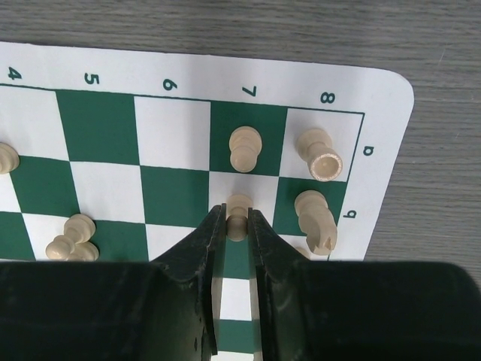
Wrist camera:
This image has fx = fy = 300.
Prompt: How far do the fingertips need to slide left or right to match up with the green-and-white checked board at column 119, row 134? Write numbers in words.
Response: Six centimetres left.

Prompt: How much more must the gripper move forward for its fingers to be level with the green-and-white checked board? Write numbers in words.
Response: Three centimetres.

